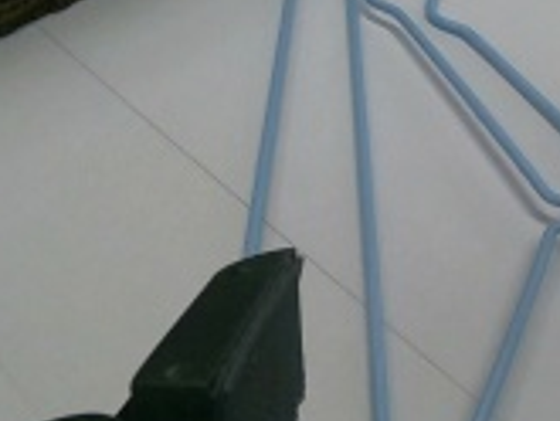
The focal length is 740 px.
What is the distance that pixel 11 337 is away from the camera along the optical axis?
0.814ft

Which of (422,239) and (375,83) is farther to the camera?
(375,83)

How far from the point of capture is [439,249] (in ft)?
0.788

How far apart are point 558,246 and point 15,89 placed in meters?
0.228

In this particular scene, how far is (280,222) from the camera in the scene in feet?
0.856

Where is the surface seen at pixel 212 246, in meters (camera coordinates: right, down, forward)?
(-0.021, 0.012, 0.258)

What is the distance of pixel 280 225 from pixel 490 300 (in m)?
0.078

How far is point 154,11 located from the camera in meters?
0.358

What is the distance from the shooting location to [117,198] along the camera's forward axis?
0.282 m

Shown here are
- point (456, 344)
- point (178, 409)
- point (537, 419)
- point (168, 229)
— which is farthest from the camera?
point (168, 229)

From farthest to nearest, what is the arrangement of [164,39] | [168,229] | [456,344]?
[164,39] → [168,229] → [456,344]

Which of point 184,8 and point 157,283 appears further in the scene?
point 184,8

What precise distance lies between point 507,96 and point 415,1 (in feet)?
0.250

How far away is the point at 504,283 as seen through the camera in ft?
0.743

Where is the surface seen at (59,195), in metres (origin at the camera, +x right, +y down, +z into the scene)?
(-0.077, -0.005, 0.287)

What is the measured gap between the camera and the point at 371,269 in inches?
9.38

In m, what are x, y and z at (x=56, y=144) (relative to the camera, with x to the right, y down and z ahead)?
(-0.082, -0.024, 0.307)

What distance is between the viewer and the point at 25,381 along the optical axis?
0.774 ft

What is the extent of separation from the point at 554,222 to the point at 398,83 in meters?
0.093

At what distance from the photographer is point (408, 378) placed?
0.211m

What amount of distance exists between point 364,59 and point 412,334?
0.450 ft

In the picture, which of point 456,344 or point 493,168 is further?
point 493,168
